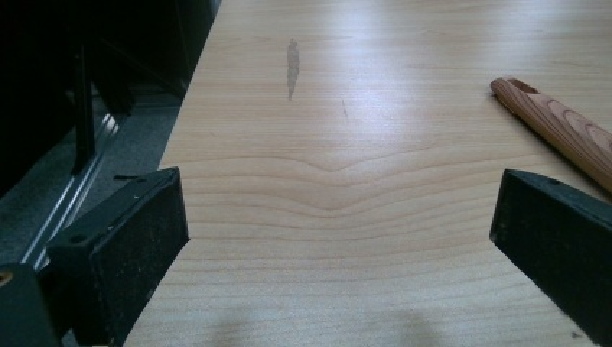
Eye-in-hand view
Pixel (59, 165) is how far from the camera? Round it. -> About 126 centimeters
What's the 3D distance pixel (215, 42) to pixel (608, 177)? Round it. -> About 27 centimeters
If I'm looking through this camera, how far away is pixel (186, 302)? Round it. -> About 12 centimeters
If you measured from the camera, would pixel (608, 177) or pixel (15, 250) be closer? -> Pixel (608, 177)
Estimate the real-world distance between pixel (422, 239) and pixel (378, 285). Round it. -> About 3 centimeters
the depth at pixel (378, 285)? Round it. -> About 12 centimeters
